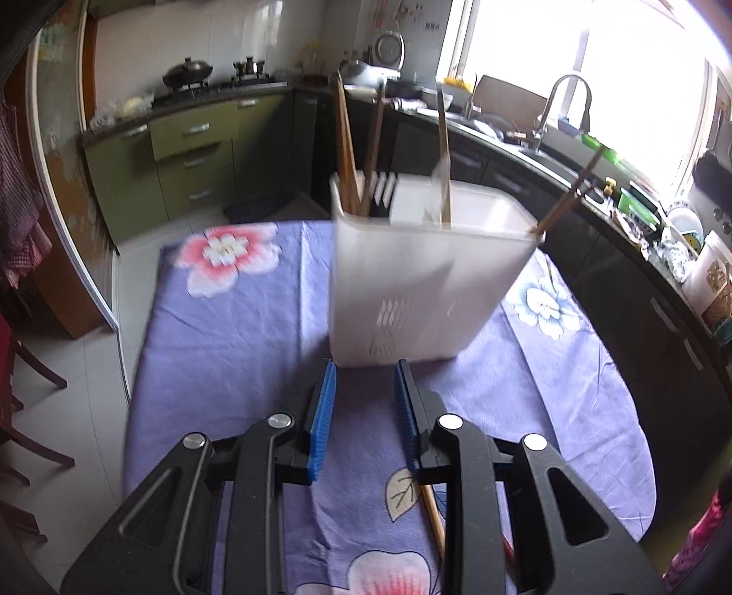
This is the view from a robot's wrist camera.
The distance from the camera to the purple tablecloth at <238, 348> is 25.0 centimeters.
Of the spot at <195, 200> and the spot at <292, 271>, the one farther from the camera is the spot at <195, 200>.
From the viewpoint of this photo, the spot at <503, 211> is 19.8 centimeters away.
The range from the camera to the spot at <214, 349> is 24.4 centimeters.
The estimated depth of the spot at <324, 211> from the camera is 164.9 centimeters.
The spot at <153, 424> appears at a camera distance of 17.9 centimeters.
From where the picture was taken, the spot at <178, 110> is about 94.2 centimeters away.
